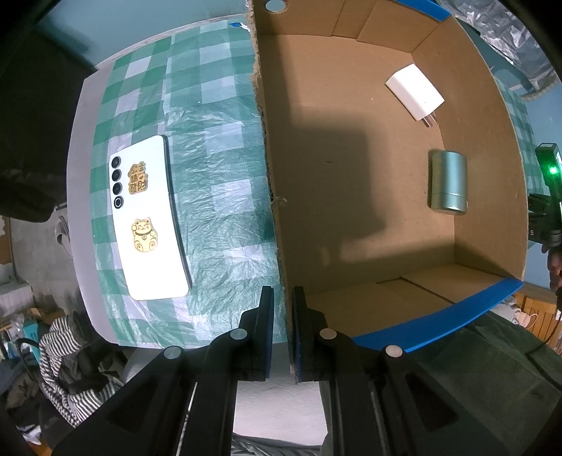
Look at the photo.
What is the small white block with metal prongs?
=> A plug-in charger
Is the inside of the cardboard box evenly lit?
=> No, a shadow falls across it.
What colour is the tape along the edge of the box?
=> The tape is bright blue.
What's the camera depth reading for point <377, 269>?
=> Roughly 7.8 inches.
